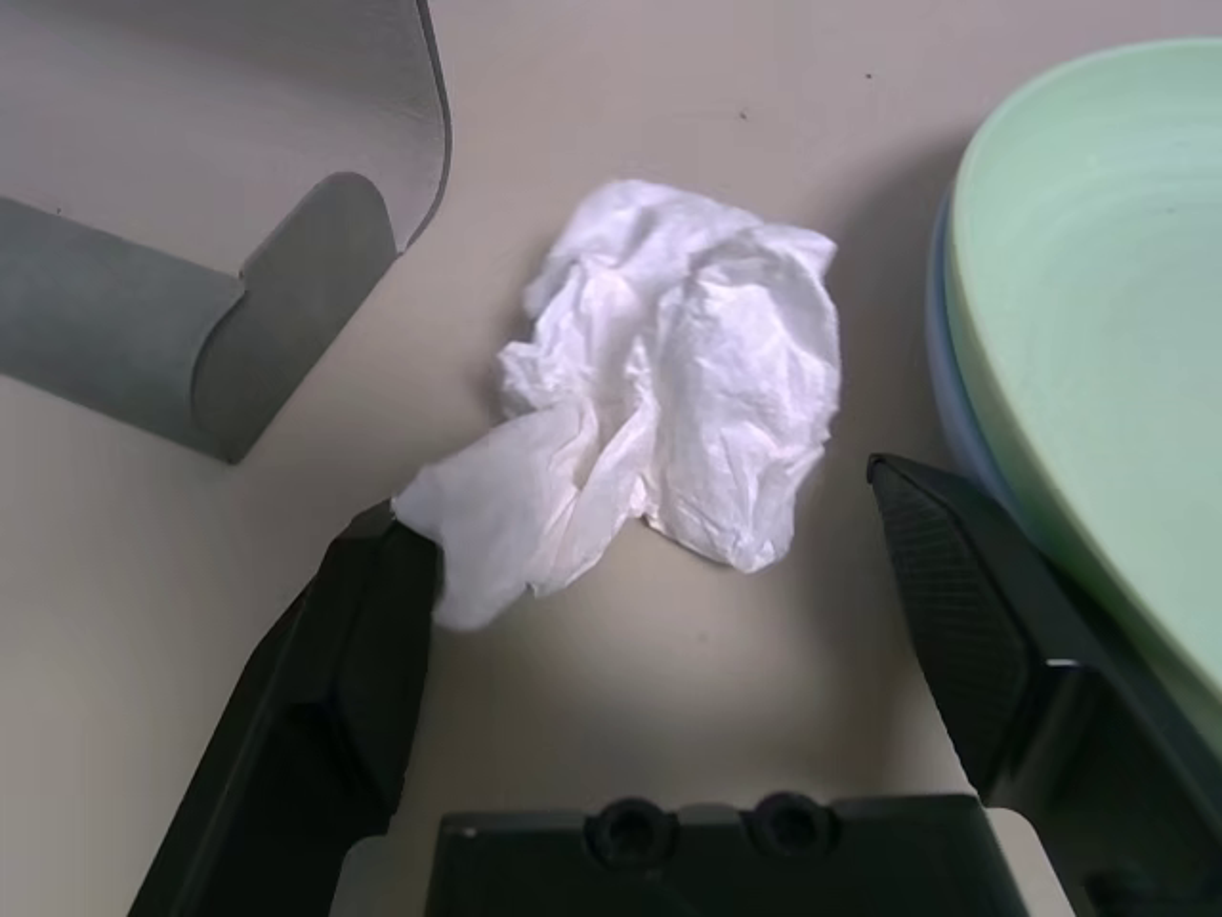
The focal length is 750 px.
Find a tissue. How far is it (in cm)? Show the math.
Position in the image: (673, 386)
Edges: (504, 349), (792, 530)
Size in pixels = √((792 - 504)² + (530 - 349)²) = 340 px
Actual size ≈ 5.7 cm
Distance from the camera = focal length · actual size / size in pixels = 750 · 5.7 / 340 = 12.6 cm
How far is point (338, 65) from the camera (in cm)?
16.3
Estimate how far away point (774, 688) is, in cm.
11.1
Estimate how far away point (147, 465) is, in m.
0.126
